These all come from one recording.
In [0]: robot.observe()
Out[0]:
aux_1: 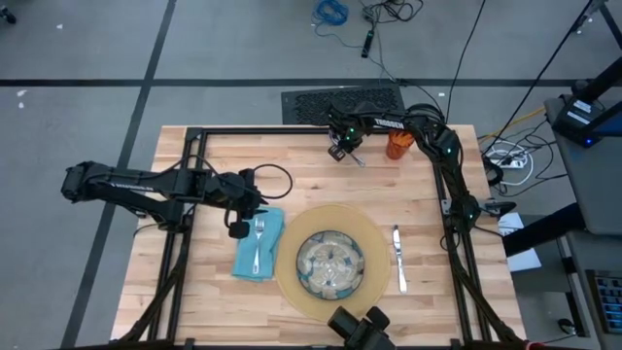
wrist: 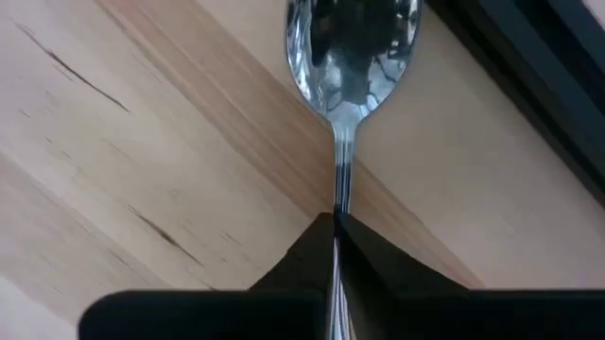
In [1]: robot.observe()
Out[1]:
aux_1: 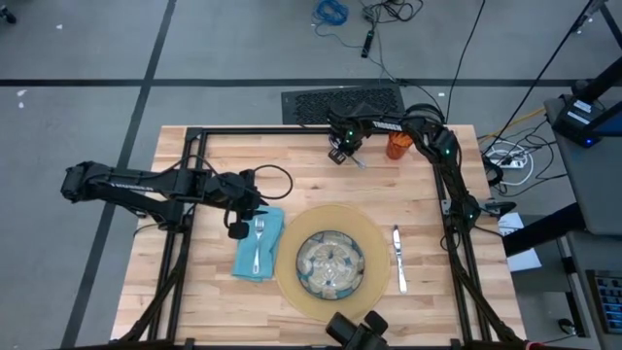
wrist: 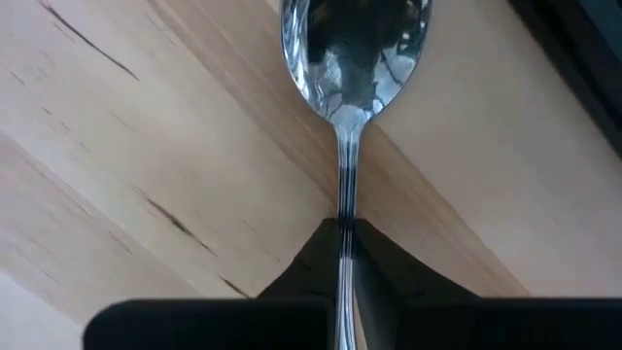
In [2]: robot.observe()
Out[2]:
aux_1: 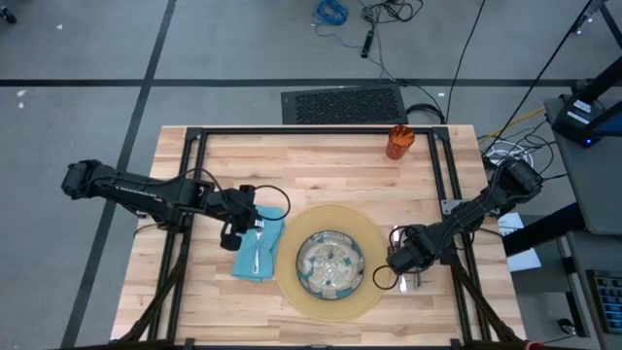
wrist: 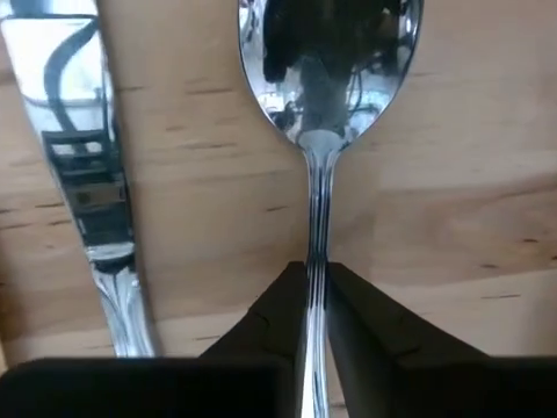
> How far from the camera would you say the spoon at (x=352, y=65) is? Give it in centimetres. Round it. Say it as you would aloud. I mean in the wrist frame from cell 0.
Nine centimetres.
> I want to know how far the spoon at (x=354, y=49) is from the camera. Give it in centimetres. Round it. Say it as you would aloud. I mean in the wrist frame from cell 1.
Nine centimetres.
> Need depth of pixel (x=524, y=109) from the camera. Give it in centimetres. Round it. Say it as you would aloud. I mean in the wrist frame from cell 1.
Ten centimetres.
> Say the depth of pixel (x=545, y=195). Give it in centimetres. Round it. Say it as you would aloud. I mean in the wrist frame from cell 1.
Ten centimetres.
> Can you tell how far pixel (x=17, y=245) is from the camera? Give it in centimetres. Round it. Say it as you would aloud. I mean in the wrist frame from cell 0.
Twelve centimetres.
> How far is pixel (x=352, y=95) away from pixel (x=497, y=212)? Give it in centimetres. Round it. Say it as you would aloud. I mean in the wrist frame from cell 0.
Seven centimetres.
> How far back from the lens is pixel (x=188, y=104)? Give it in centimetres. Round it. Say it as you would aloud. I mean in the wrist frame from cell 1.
Ten centimetres.
